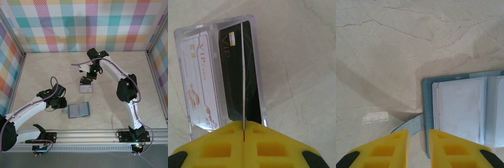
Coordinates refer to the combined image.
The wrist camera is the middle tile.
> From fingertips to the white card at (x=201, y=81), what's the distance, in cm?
8 centimeters.
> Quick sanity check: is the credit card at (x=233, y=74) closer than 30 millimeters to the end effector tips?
No.
